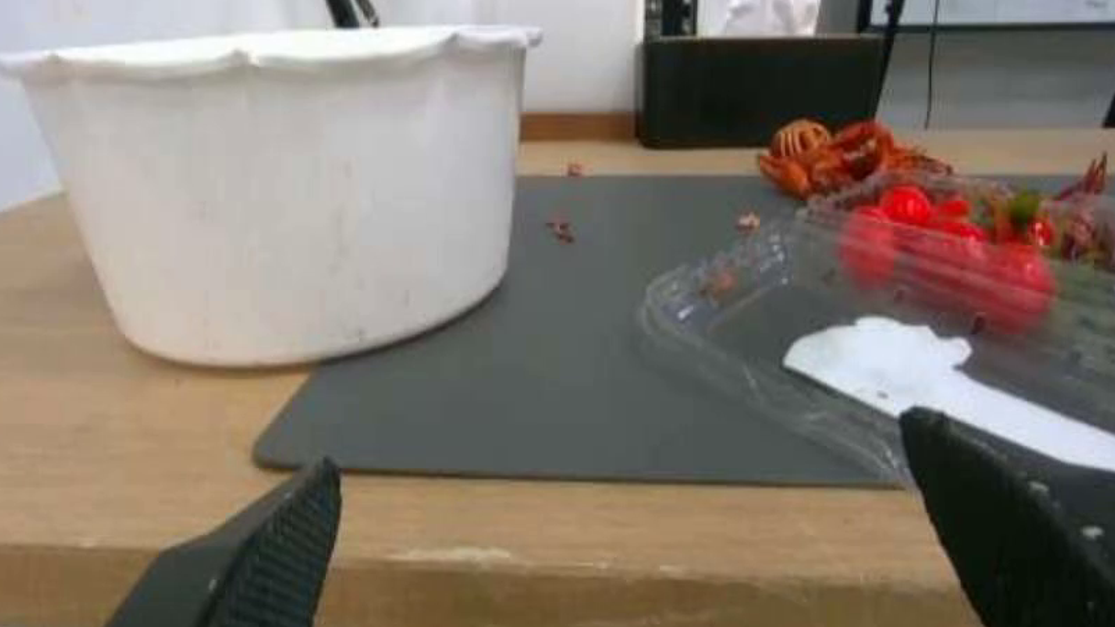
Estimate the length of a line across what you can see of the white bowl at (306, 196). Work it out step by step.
Real span: about 17.8 cm
Edges: (74, 211), (514, 183)
Span in the image = sqrt((514 - 74)^2 + (211 - 183)^2) = 441 px
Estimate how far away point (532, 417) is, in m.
0.233
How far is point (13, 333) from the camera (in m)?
0.323
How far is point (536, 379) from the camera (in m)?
0.257
